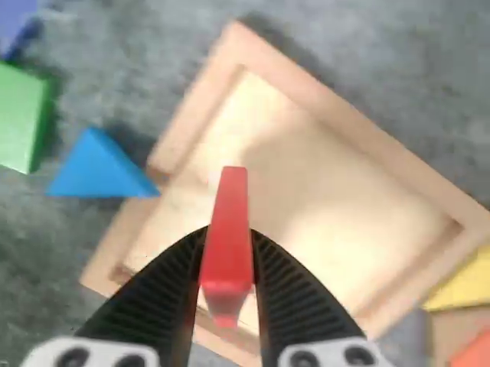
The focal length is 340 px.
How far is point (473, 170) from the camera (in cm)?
13.2
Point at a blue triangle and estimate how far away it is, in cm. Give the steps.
Position in the image: (96, 169)
Endpoints: (102, 129), (102, 197)
Apparent size = 197 − 129 = 68 px
Actual size ≈ 2.5 cm
Depth = focal length × actual size ÷ apparent size = 340 × 2.5 ÷ 68 = 12.5 cm
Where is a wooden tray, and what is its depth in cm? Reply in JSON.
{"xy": [192, 100], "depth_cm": 11.5}
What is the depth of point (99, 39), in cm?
11.5
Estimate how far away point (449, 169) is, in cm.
13.2
